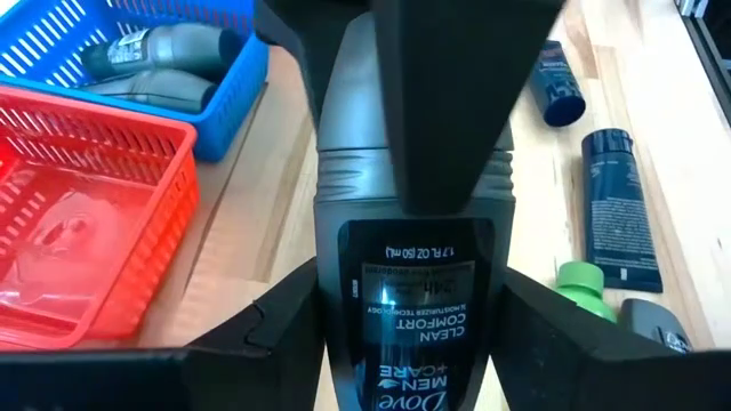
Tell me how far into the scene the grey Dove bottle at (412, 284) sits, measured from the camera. Somewhere near 0.073 m.
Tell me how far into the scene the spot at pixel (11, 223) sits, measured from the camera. Somewhere near 0.216 m.
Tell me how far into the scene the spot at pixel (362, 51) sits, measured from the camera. Somewhere near 0.075 m.
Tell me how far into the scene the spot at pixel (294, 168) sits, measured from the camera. Somewhere near 0.247 m.
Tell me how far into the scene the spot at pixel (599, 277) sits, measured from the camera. Somewhere near 0.196 m.
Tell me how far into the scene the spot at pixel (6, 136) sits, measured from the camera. Somewhere near 0.219 m.
